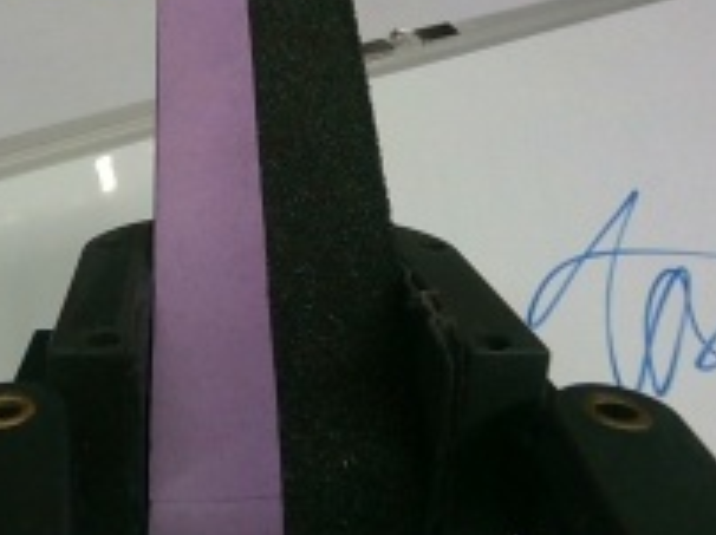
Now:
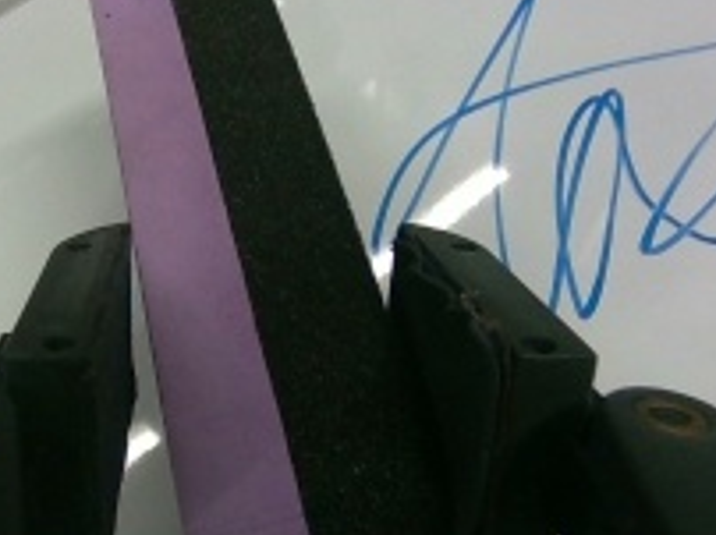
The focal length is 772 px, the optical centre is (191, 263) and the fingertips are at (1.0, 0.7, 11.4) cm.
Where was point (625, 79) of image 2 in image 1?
[692, 263]
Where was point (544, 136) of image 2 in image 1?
[638, 284]
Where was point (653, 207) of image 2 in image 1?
[705, 343]
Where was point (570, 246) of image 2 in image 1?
[652, 353]
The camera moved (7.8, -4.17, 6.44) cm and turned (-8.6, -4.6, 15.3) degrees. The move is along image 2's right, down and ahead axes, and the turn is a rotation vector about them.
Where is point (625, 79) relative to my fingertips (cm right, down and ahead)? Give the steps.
Match in image 1: (692, 263)
Lens distortion: small
Without the rotation = (692, 263) rotated by (8.6, 4.6, -15.3) degrees = (763, -9)
Shift in x = 763 − 625 = 138 px
Pixels from centre = 763 − 191 = 572 px
Depth = (focal length × move right − pixels from centre × move ahead) / shift = (772 × 7.8 − 572 × 6.44) / 138 = (6021.6 − 3683.68) / 138 = 2337.92 / 138 = 16.9 cm
Right of the camera = (x − centre x) × depth / focal length = (625 − 191) × 16.9 / 772 = 9.5 cm
Down from the camera = (y − centre y) × depth / focal length = (79 − 263) × 16.9 / 772 = -4.0 cm
Offset = (right, down, depth) − fingertips = (9.5, -4.0, 16.9) − (1.0, 0.7, 11.4) = (8.5, -4.7, 5.5) cm
Is that point where the fingertips would close? no
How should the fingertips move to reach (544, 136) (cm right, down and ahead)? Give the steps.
Match in image 1: (638, 284)
Lens distortion: small
Without the rotation = (638, 284) rotated by (8.6, 4.6, -15.3) degrees = (707, 30)
Shift in x = 707 − 544 = 163 px
Pixels from centre = 707 − 191 = 516 px
Depth = (focal length × move right − pixels from centre × move ahead) / shift = (772 × 7.8 − 516 × 6.44) / 163 = (6021.6 − 3323.04) / 163 = 2698.56 / 163 = 16.6 cm
Right of the camera = (x − centre x) × depth / focal length = (544 − 191) × 16.6 / 772 = 7.6 cm
Down from the camera = (y − centre y) × depth / focal length = (136 − 263) × 16.6 / 772 = -2.7 cm
Offset = (right, down, depth) − fingertips = (7.6, -2.7, 16.6) − (1.0, 0.7, 11.4) = (6.6, -3.4, 5.2) cm
Is that point where the fingertips would close? no
